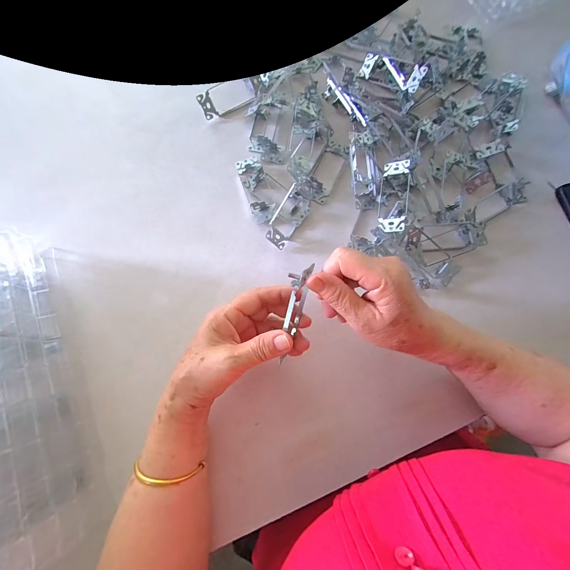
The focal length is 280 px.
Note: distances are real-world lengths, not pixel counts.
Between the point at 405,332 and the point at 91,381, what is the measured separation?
358 millimetres

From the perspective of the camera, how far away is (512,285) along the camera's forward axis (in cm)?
39.1

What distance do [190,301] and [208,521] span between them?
0.242 m

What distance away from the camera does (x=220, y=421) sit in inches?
12.64

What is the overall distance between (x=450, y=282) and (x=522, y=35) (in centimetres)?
51.4

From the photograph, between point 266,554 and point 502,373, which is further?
point 266,554

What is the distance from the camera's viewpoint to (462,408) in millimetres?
334

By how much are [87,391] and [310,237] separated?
337 mm

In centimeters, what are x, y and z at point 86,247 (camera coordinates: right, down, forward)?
(-27.1, -5.1, 37.7)

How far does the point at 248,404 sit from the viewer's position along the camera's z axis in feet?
1.077

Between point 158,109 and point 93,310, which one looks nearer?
point 93,310

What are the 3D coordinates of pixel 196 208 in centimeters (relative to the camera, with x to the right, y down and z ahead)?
(-12.6, -11.0, 39.4)

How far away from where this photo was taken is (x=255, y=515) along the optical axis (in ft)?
1.011

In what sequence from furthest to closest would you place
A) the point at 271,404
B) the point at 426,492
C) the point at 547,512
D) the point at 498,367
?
the point at 271,404, the point at 498,367, the point at 426,492, the point at 547,512

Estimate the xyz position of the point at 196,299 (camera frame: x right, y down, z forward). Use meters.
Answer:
(-0.116, 0.019, 0.360)

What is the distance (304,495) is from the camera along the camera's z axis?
12.42 inches

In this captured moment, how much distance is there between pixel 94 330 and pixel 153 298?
7.8 cm

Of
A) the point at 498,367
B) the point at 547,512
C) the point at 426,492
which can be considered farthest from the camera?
the point at 498,367

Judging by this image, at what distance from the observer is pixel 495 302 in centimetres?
37.8

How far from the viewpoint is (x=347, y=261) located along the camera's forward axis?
23.7 centimetres

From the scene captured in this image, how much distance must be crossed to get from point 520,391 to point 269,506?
290 mm

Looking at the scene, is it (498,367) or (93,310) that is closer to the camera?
(498,367)

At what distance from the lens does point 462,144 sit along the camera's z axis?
0.420 metres
